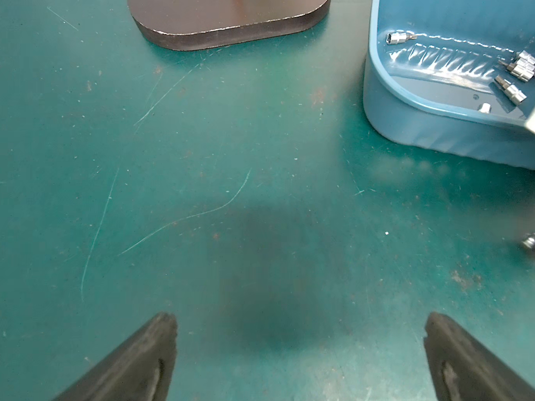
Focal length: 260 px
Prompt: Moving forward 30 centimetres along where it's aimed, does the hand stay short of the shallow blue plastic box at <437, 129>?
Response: no

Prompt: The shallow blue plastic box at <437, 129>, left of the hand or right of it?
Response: right

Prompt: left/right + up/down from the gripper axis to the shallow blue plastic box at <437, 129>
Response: right by 9.9 centimetres and up by 3.5 centimetres

